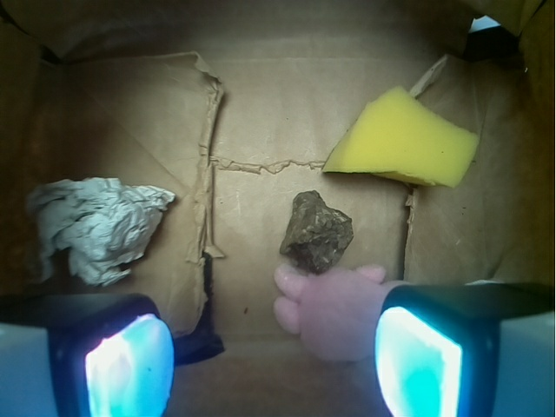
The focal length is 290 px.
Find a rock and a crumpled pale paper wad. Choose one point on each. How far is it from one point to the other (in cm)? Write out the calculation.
Rock: pixel (317, 231), depth ≈ 12.5 cm
Crumpled pale paper wad: pixel (98, 226), depth ≈ 11.3 cm
Difference across the image ≈ 9.0 cm
Depth difference = 12.5 − 11.3 = 1.2 cm
Total distance = √(difference across the image² + depth difference²) = √(9.0² + 1.2²) = 9.1 cm
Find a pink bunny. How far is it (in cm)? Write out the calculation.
Location: (334, 307)
Edge pixels: (338, 360), (339, 267)
Size in the image = √((339 − 338)² + (360 − 267)²) = 93 px
Real size ≈ 4.2 cm
Distance from the camera = focal length × real size ÷ size in the image = 290 × 4.2 ÷ 93 = 13.1 cm
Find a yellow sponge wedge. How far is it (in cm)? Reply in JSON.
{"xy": [404, 140], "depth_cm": 12.3}
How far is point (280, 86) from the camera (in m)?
0.157
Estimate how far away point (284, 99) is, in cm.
15.6
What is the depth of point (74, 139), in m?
0.153
